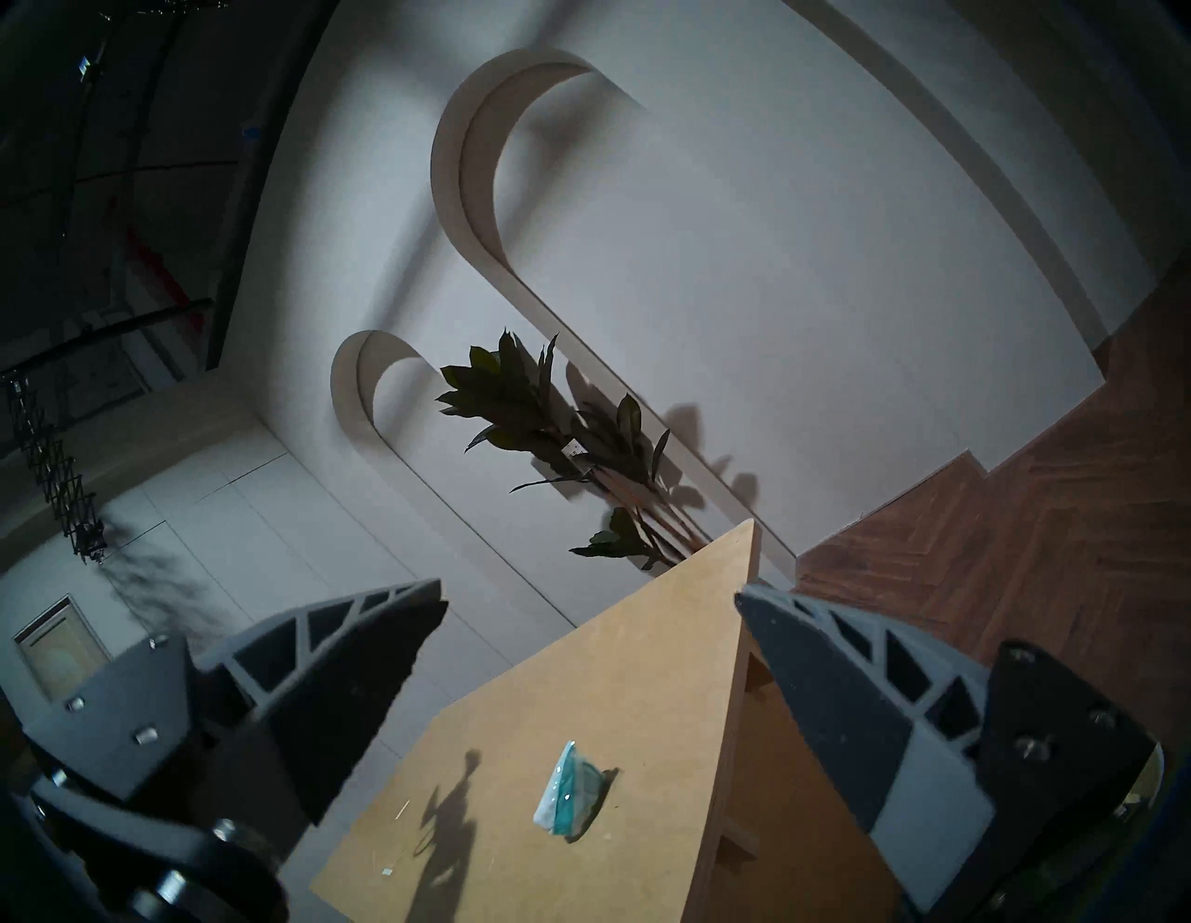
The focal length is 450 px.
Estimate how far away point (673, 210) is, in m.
1.509
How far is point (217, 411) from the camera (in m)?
2.373
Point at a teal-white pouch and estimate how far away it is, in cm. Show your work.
Location: (572, 790)
Opposite edges: (553, 834), (587, 760)
Size in pixels = sqrt((587 - 553)**2 + (834 - 760)**2) = 81 px
Actual size ~ 7.5 cm
Distance = focal length * actual size / size in pixels = 450 * 7.5 / 81 = 41.7 cm
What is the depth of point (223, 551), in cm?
201.9
